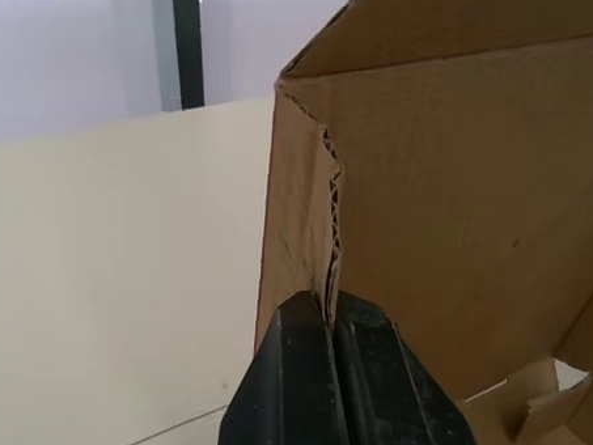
The distance from the camera to the spot at (x=292, y=238) comes out to 10.2 cm.
Weighing the spot at (x=304, y=372) against the spot at (x=532, y=364) for camera distance, the nearer is the spot at (x=304, y=372).
In this photo, of the spot at (x=474, y=97) and the spot at (x=575, y=320), the more distant one is the spot at (x=575, y=320).
The distance between the lens and the spot at (x=274, y=255) is 11.3 cm.
The distance from the camera to the spot at (x=313, y=297) comes out to 8.5 cm.
A string stretched from the spot at (x=532, y=364) to the spot at (x=575, y=320) would measure 3.4 cm.
Measured point to point, the spot at (x=304, y=372) and the spot at (x=274, y=255) are 4.8 cm apart.
